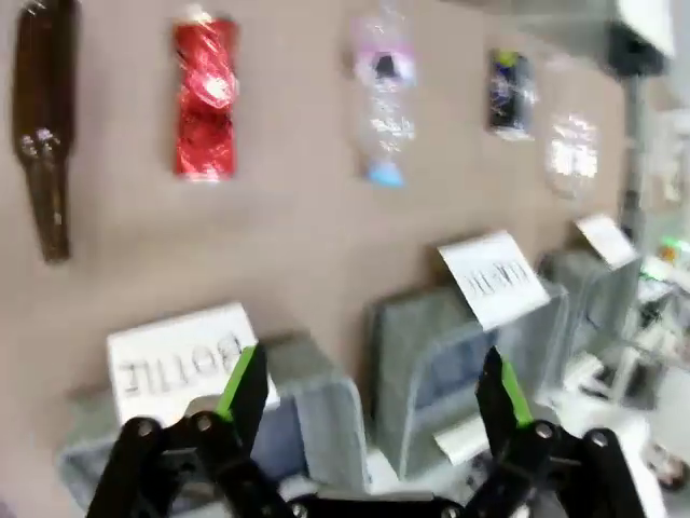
Input: camera to pixel column 278, row 22 distance pls
(in centimetres)
Output: 30.6 centimetres from the camera.
Input: From this vantage point, how far off is pixel column 66, row 23 (centimetres)?
Output: 18.8 centimetres from the camera.
Input: What's the camera's distance to the black-and-blue Pepsi can at column 509, row 91 (centimetres)?
Output: It's 42.7 centimetres away.
Input: In this picture, how far from the camera is the shiny red can at column 206, row 97 (centimetres)?
Output: I'd estimate 25.9 centimetres.
